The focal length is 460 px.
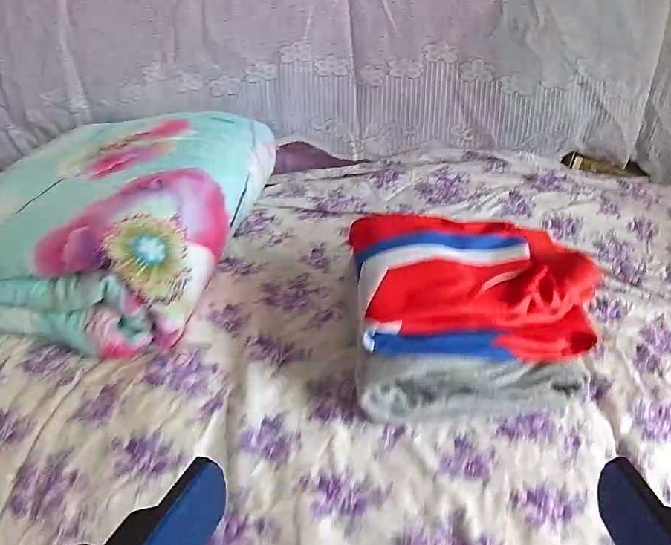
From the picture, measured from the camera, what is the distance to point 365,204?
65.5 cm

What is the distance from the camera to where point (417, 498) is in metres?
0.305

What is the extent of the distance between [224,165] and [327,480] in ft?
1.309

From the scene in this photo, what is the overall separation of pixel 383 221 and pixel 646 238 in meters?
0.459

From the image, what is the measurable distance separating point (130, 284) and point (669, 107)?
0.795 meters

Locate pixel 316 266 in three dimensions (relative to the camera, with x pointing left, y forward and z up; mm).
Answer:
(23, 567, 8)

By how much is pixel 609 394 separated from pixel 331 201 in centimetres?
45.0

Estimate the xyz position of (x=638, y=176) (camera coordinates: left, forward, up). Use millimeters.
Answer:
(-500, 640, 182)

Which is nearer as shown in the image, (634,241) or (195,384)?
(195,384)

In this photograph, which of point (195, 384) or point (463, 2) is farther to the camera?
point (463, 2)

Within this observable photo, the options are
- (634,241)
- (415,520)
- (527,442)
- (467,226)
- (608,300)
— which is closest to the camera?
(415,520)

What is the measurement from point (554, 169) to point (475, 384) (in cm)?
42.8

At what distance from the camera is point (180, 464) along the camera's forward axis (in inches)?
12.28

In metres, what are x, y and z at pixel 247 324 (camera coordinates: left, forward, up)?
(0.091, 0.461, -0.051)

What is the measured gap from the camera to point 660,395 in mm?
382

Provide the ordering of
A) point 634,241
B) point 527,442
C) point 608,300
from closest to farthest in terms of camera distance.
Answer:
point 527,442 < point 608,300 < point 634,241

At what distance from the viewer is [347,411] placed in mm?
376

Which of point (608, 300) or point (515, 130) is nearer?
point (608, 300)

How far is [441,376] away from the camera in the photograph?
369 mm

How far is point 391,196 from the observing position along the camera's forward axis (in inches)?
25.87

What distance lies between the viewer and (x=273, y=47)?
0.647 meters

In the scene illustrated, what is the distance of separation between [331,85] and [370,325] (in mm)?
477

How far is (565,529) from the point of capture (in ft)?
0.879
